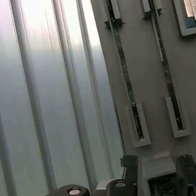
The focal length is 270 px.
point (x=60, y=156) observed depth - 27.0 cm
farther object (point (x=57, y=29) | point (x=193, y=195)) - point (x=57, y=29)
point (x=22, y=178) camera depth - 27.7 cm
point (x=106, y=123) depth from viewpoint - 26.1 cm
